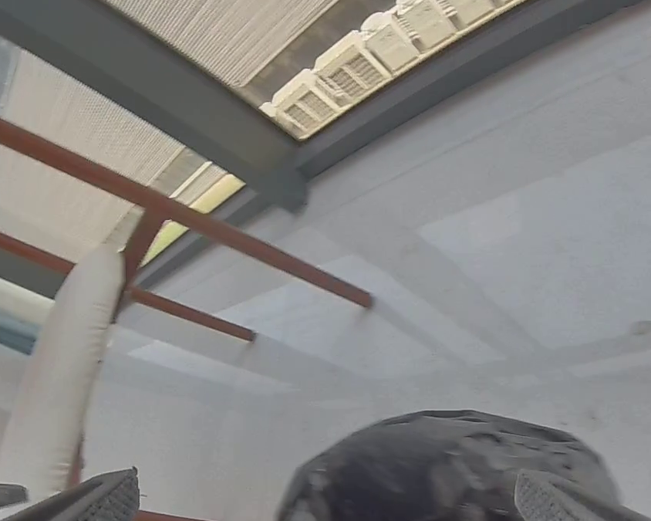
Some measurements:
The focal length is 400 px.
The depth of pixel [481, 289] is 54.4 cm.
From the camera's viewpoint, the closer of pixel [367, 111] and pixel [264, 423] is pixel [264, 423].
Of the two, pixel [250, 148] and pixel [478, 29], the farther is pixel [250, 148].
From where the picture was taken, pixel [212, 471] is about 80.1 cm away.
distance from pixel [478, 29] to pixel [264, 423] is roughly 87.6 cm
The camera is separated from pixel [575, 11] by 54.4 cm.
